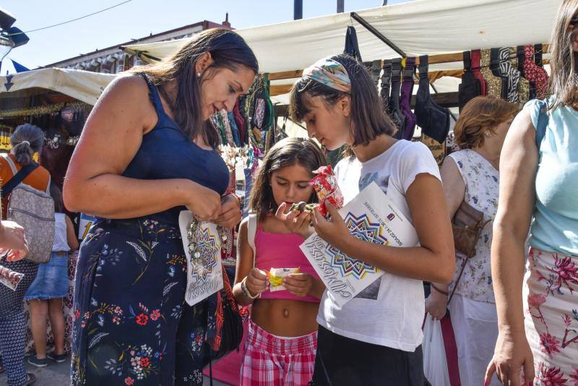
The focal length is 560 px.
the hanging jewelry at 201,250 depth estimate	134 cm
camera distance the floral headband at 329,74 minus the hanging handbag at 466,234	-50 cm
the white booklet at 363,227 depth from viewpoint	140 cm
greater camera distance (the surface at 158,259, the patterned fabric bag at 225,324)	the patterned fabric bag at 225,324
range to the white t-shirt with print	136 cm
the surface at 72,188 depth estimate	118 cm
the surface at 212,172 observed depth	137 cm
